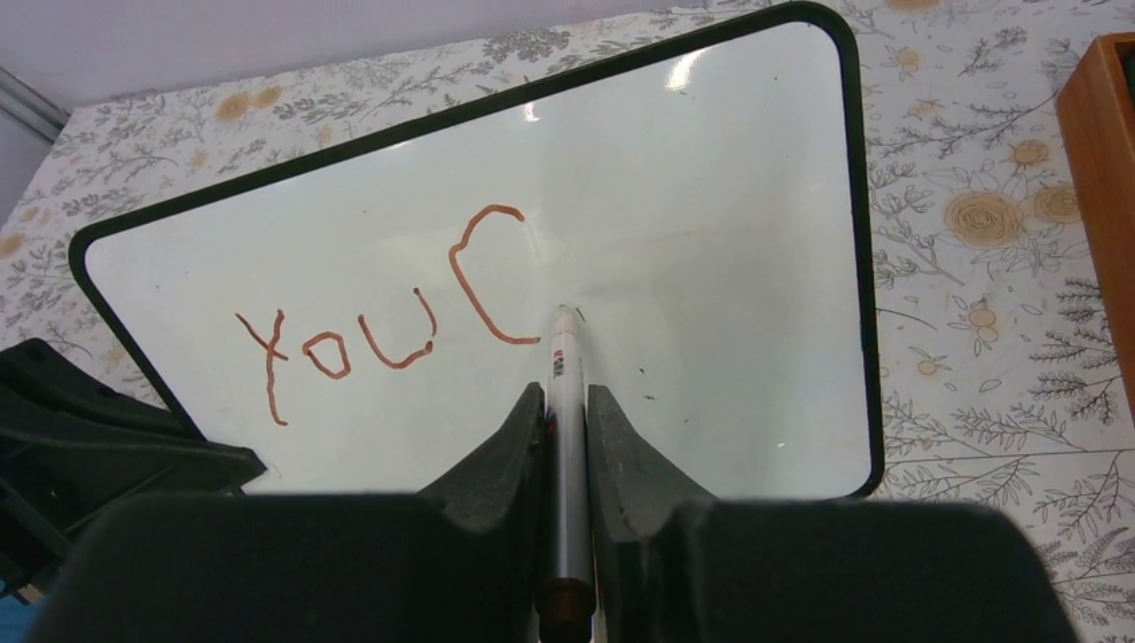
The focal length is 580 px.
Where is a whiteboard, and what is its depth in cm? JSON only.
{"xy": [656, 184], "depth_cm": 20.5}
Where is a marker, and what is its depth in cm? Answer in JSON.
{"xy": [565, 590], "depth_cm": 8.2}
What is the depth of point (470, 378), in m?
0.246
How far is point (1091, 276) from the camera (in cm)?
30.8
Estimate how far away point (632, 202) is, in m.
0.209
